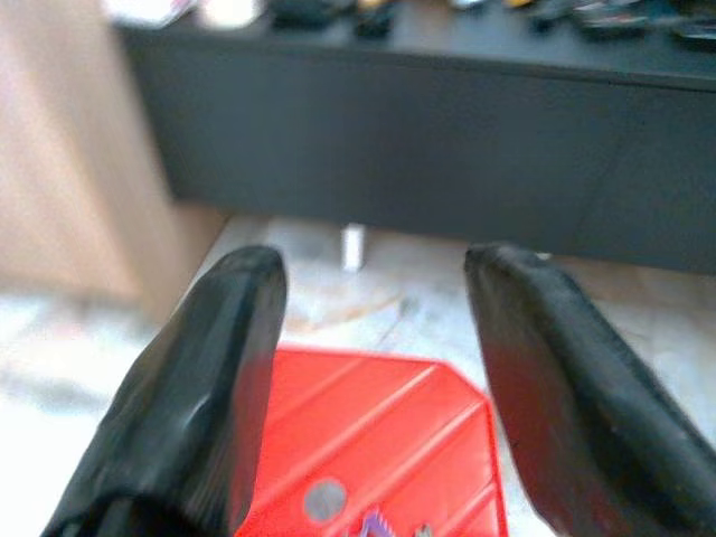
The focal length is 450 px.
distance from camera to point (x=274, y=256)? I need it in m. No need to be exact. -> 0.09m
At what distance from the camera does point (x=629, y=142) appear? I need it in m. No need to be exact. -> 0.66m
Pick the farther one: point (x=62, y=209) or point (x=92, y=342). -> point (x=92, y=342)
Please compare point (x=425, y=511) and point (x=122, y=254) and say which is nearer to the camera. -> point (x=425, y=511)
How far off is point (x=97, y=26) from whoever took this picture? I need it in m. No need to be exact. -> 0.65m
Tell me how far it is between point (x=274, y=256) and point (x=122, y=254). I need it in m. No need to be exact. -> 0.81m
